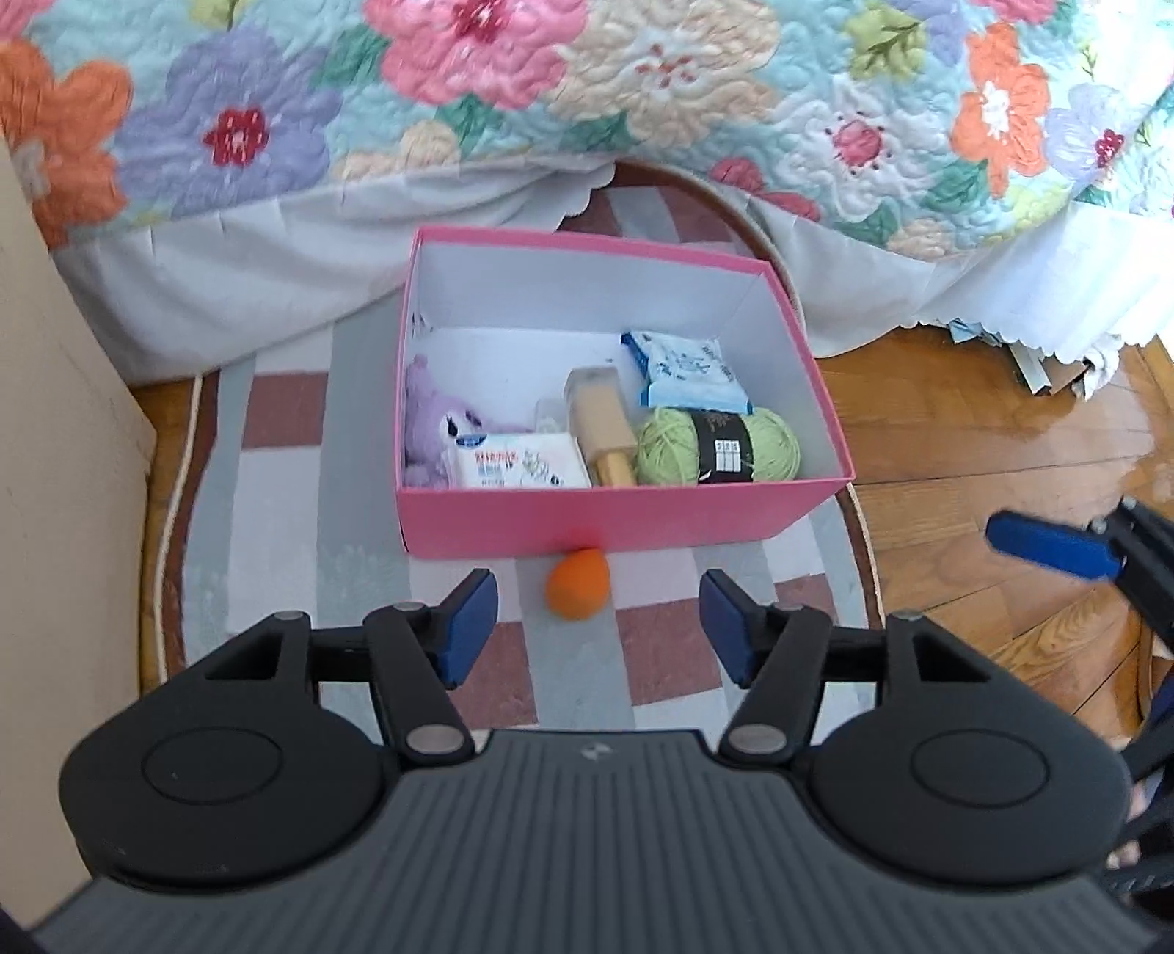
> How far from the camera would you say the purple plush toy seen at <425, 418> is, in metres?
0.342 m
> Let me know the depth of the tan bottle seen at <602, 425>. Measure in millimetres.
363 mm
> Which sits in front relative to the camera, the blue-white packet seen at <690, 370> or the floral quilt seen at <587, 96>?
The floral quilt
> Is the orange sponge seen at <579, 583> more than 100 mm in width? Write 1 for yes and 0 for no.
0
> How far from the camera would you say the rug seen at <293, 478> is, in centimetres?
35.5 cm
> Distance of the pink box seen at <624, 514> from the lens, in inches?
12.7 in
